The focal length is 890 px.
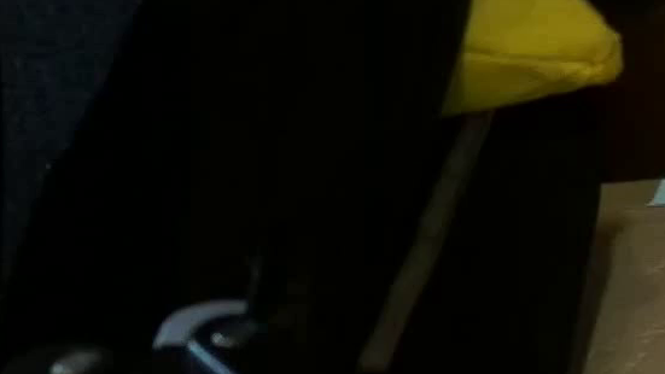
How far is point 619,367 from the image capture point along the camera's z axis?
0.904ft

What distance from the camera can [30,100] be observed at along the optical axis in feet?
0.728

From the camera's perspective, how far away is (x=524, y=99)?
8.36 inches

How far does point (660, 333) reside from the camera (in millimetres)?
280

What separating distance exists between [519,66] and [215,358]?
11.7cm

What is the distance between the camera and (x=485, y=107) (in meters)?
0.217

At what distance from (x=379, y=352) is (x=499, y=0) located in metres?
0.084

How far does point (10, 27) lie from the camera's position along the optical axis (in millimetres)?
230

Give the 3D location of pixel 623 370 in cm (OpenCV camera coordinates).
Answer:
(9.2, 5.8, 27.4)

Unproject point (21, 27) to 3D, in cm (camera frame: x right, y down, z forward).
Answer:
(-7.8, -4.1, 22.9)

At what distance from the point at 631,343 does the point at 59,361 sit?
8.65 inches

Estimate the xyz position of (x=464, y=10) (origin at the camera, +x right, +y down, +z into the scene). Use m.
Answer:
(0.030, -0.040, 0.196)

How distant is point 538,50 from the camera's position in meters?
0.199

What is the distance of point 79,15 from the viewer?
22.8cm

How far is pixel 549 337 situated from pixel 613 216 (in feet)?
0.445

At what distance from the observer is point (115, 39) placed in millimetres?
224
